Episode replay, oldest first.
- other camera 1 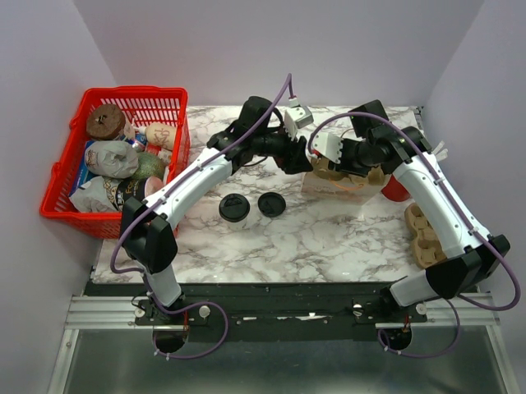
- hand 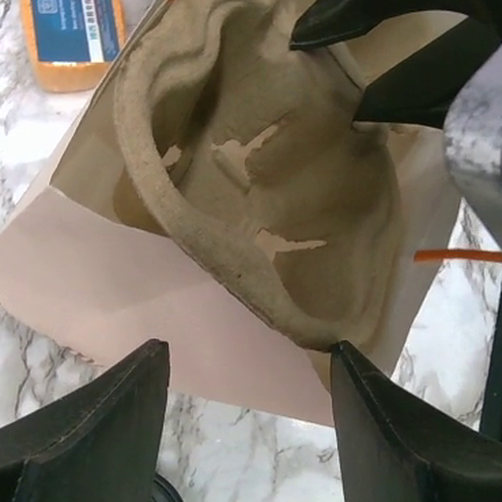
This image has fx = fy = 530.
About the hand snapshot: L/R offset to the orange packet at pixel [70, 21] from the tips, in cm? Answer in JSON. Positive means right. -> {"right_cm": -14.8}
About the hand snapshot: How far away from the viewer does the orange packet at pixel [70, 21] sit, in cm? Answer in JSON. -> {"estimate_cm": 40.7}
